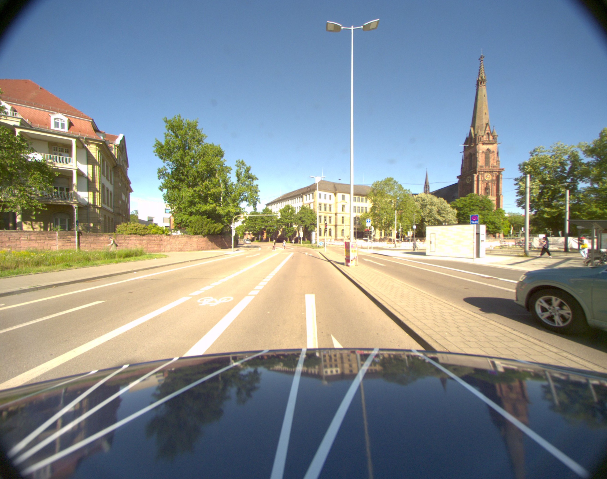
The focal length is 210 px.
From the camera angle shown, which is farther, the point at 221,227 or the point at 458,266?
the point at 221,227

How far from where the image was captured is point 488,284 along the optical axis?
316 inches

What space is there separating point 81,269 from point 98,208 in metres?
25.6

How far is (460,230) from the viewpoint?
58.5 ft

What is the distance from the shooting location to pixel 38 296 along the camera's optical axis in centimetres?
713

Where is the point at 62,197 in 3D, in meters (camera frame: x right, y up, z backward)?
(-30.28, 5.59, -26.60)

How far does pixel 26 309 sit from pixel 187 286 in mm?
3907

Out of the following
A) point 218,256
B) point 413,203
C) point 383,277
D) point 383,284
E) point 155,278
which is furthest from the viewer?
point 413,203

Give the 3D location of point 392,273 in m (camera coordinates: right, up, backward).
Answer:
(4.19, -1.51, -10.14)

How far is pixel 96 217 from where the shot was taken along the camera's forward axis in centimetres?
2984

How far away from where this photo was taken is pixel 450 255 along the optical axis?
60.5 ft

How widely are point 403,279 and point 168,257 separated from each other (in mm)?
20035

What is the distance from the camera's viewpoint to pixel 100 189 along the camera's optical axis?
30.3 meters

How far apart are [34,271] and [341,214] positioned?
7555cm

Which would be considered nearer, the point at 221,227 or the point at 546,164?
the point at 221,227

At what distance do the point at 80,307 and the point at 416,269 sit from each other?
13.9 meters

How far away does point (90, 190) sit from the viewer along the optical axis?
96.5ft

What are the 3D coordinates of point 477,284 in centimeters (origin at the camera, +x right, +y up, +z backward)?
(650, -161, -802)

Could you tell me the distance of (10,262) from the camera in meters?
10.3

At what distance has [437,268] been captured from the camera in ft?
41.0

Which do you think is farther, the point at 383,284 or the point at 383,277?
the point at 383,277

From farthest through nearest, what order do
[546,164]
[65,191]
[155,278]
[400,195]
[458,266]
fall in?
[400,195]
[546,164]
[65,191]
[458,266]
[155,278]

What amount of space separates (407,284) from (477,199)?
306 feet
